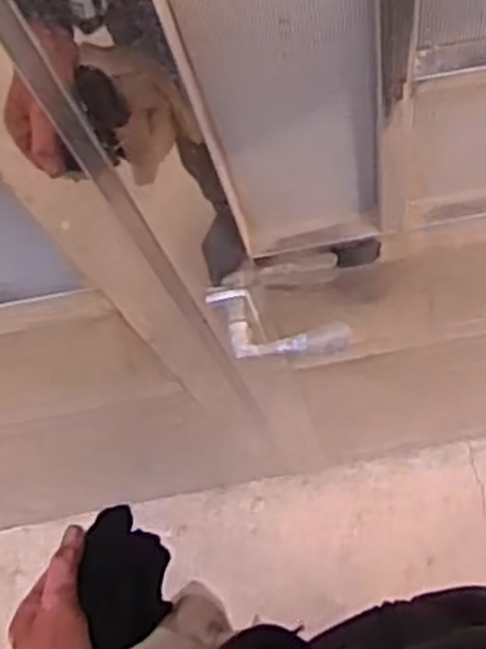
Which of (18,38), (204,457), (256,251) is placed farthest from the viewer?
(204,457)

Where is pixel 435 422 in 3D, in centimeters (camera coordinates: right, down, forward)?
(34.9, 17.5, 154.2)

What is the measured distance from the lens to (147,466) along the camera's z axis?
1.52 meters

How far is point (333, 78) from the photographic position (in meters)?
0.49

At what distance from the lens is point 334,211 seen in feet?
2.18

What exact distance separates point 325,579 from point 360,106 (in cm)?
118.6

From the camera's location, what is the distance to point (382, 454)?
1551mm

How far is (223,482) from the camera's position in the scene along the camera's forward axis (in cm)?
154.1

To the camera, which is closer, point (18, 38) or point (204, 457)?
point (18, 38)

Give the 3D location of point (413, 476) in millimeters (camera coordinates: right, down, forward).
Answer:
(309, 270, 1551)

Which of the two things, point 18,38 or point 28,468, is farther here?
point 28,468

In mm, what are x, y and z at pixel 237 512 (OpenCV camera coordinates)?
(-4, 327, 1581)

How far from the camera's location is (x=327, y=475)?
155.6 cm

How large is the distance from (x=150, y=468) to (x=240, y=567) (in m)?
0.25

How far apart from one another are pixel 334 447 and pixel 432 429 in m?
0.18

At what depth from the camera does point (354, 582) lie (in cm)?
154.9

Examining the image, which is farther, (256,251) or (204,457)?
(204,457)

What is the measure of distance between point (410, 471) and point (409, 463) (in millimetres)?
13

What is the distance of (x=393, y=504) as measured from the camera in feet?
5.09

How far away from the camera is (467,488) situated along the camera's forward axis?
1.54 metres

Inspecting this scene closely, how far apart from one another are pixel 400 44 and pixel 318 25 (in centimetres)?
4.6

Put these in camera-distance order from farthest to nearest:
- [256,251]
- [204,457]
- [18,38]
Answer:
[204,457] → [256,251] → [18,38]

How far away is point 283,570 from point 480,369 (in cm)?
49.3
